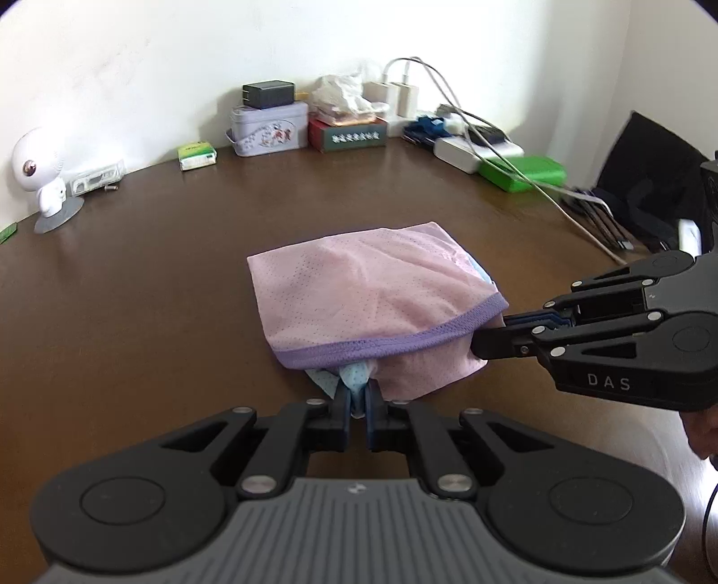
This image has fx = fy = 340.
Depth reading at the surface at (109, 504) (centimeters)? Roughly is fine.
4 cm
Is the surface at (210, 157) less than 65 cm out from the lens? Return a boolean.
true
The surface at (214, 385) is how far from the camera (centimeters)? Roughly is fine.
18 cm
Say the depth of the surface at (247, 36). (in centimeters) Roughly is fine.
34 cm
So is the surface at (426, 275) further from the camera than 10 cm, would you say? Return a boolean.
true
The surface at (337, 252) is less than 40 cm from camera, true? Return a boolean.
true
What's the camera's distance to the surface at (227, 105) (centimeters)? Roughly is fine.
41 cm
